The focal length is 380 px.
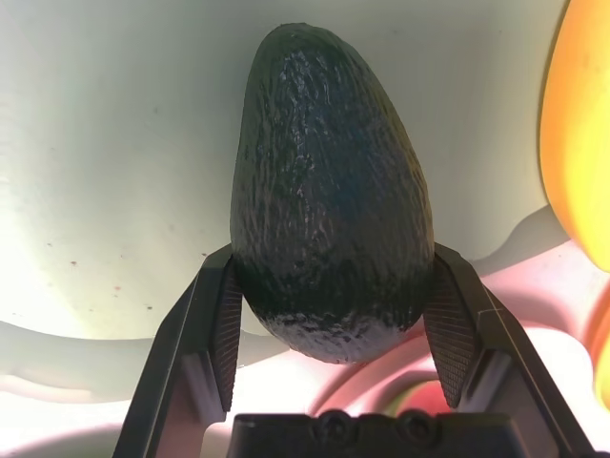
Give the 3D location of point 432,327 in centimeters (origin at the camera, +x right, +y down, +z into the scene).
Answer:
(3.8, 2.9, 10.8)

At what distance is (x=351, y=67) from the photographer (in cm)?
9.2

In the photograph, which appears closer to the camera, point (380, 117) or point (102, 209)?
point (380, 117)

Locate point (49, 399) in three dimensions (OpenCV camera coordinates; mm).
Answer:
(-106, 72, 156)

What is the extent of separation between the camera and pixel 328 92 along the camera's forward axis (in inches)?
3.51

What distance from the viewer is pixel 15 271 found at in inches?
5.19

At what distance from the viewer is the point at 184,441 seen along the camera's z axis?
7.5cm

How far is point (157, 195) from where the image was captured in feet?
0.428

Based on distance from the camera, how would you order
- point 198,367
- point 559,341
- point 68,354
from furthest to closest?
point 559,341
point 68,354
point 198,367

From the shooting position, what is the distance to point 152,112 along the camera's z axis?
0.390 ft

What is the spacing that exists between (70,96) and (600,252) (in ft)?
0.685

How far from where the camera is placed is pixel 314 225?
88mm

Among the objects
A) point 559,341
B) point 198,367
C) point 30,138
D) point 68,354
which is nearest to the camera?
point 198,367

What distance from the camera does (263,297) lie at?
0.322 feet

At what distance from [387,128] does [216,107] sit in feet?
0.195

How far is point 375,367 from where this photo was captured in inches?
7.44

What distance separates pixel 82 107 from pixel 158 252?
0.055 m

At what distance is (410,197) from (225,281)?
0.052m

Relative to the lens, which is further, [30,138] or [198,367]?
[30,138]

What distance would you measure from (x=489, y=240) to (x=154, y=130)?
0.482ft

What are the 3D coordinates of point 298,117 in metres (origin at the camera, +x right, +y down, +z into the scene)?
(0.000, -0.026, 0.089)

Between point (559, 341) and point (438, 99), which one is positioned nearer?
point (438, 99)

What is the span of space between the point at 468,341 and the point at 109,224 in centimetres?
11.9
